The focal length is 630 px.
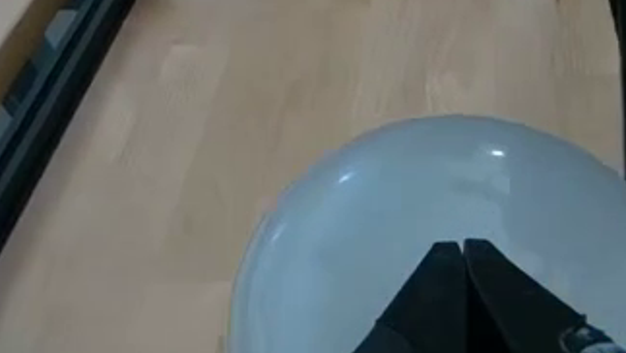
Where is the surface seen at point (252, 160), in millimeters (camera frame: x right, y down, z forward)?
(-32, -9, 363)

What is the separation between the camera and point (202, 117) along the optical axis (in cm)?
38.6

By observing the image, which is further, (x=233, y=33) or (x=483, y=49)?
(x=233, y=33)

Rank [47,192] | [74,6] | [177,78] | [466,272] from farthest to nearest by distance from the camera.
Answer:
1. [74,6]
2. [177,78]
3. [47,192]
4. [466,272]

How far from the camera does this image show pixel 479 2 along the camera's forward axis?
0.417 m

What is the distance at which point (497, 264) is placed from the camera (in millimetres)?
92

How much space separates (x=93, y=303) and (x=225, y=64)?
16.7 centimetres

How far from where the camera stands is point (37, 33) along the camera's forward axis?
466 millimetres

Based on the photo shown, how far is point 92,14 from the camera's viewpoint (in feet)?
1.416

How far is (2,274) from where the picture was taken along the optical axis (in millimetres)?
341

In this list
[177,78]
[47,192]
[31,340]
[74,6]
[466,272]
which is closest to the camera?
[466,272]

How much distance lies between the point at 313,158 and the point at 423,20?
0.131 meters

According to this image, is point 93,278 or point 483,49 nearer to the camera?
point 93,278

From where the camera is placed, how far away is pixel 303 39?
41.6 cm

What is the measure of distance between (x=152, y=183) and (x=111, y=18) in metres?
0.141

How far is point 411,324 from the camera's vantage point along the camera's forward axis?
73 millimetres

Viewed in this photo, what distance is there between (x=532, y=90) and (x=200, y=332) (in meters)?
0.231

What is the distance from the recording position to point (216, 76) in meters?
0.405

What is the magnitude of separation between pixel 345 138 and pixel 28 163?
0.175 m

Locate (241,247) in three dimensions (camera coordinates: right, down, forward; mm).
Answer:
(-35, 36, 331)

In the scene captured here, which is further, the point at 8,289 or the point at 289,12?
the point at 289,12

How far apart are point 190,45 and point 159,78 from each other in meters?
0.032

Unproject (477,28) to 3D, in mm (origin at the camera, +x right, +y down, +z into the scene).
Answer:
(109, -98, 403)
